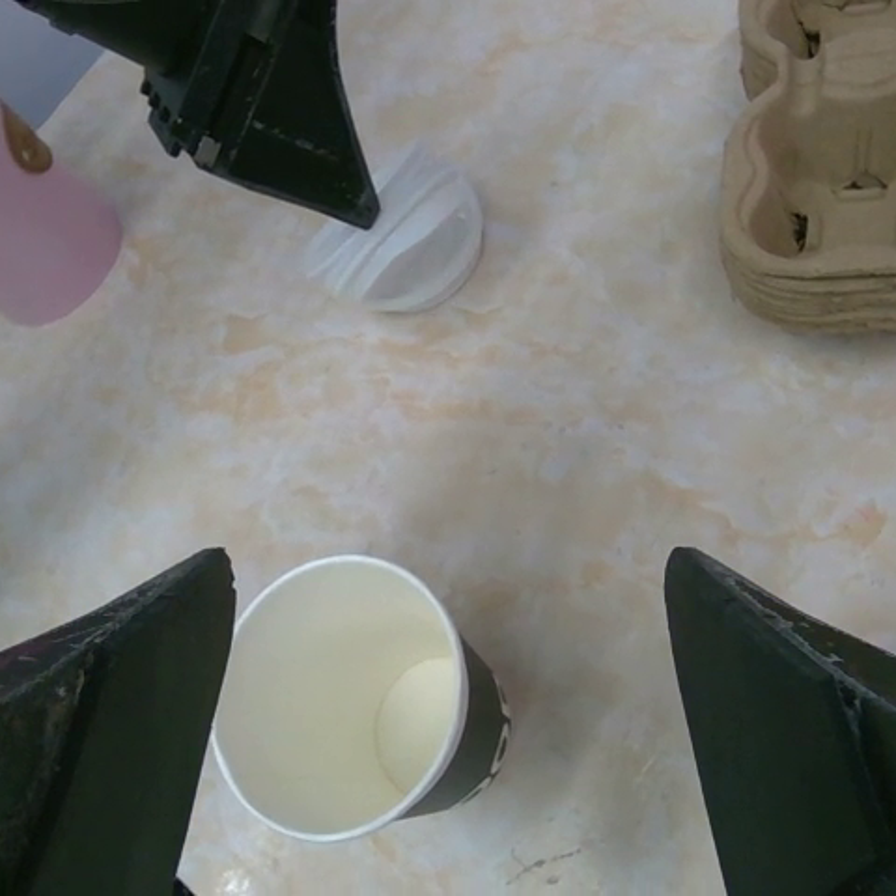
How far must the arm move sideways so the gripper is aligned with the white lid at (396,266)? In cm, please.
My estimate is 3.2 centimetres to the left.
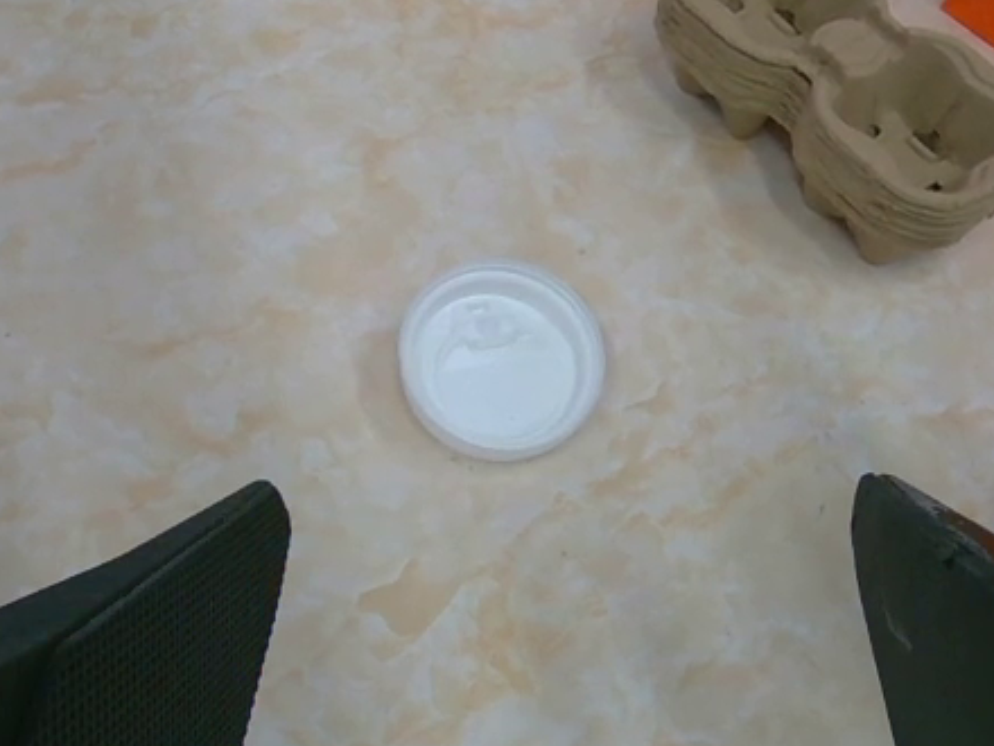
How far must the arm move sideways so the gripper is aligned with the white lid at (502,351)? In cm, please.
My estimate is 3.1 centimetres to the left.
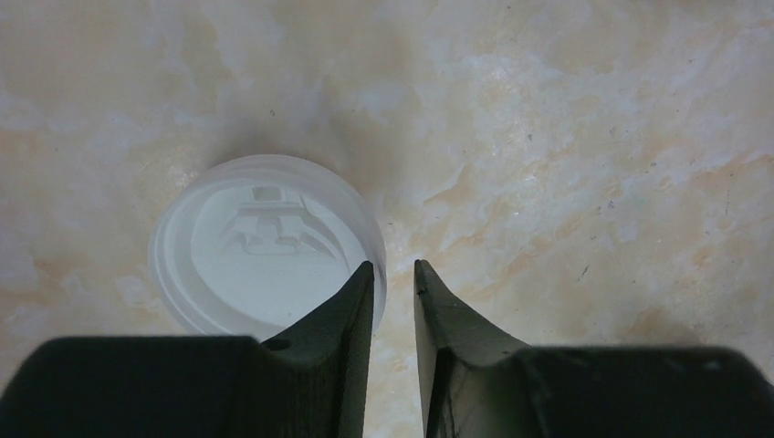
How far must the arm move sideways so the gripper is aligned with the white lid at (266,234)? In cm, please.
My estimate is 5.0 centimetres to the left.
